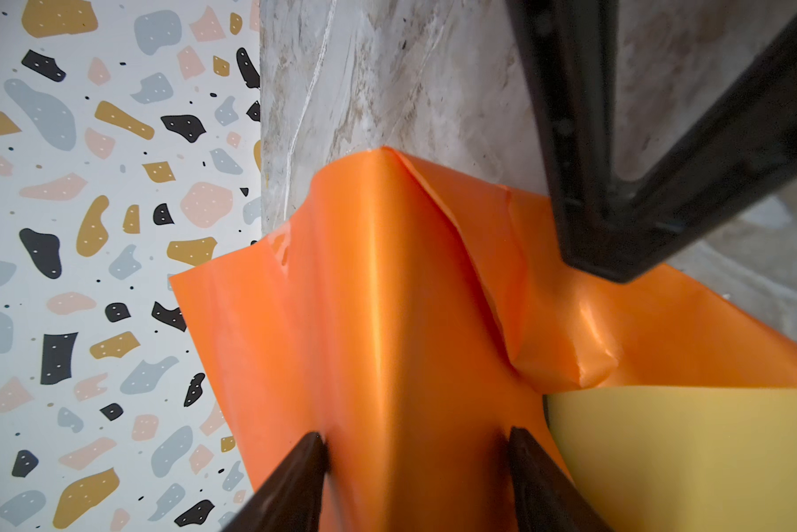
Estimate how far from the lens the bright orange wrapping paper seen at column 394, row 326 is. Round it.
7 centimeters

Which way should you move, and how far in each direction, so you point directly at the bright orange wrapping paper seen at column 394, row 326? Round it.
Left 1 centimeter, up 5 centimeters

